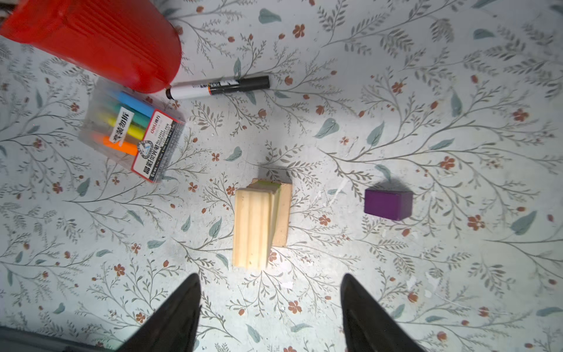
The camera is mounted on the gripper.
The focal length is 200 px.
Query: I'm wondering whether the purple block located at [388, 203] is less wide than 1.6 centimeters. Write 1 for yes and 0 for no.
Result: 0
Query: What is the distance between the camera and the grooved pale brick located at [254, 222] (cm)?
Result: 16.0 centimeters
